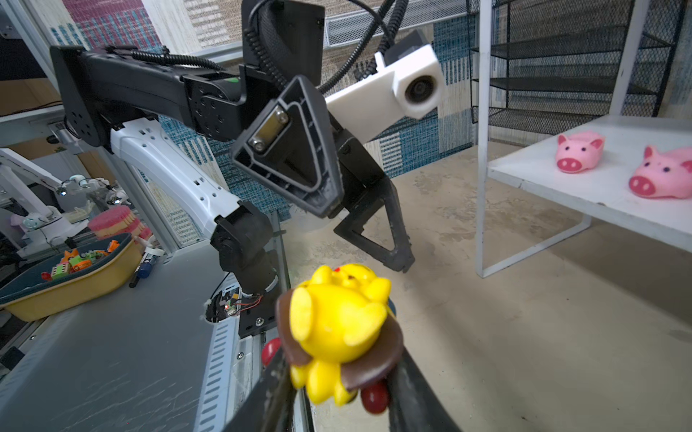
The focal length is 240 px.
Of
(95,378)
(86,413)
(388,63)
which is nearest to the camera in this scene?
(388,63)

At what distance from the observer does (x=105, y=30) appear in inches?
19.19

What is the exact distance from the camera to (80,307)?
21.54 inches

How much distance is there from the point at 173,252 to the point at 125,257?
0.100m

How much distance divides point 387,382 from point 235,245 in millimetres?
331

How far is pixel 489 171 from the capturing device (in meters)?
0.281

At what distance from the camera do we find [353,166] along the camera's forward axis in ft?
0.646

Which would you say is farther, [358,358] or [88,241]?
[88,241]

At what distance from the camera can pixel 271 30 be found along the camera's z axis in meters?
0.194

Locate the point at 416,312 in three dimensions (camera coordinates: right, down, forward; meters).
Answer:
(0.098, 0.125, 0.342)

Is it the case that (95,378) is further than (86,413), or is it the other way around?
(95,378)

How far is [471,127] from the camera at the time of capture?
0.838 metres

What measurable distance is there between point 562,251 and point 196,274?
689 millimetres

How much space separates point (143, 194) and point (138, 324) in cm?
31.6

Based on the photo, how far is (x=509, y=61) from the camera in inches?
26.55

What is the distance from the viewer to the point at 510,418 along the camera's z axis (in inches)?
8.96

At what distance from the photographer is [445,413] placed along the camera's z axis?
0.061 meters

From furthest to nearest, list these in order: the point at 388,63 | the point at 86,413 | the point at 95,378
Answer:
the point at 95,378, the point at 86,413, the point at 388,63

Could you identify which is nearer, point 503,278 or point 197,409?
point 197,409

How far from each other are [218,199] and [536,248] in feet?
1.625

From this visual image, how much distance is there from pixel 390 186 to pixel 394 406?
0.508 ft

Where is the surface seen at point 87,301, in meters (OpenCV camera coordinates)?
(-0.600, 0.186, 0.558)

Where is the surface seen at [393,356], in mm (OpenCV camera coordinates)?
(14, 40, 74)
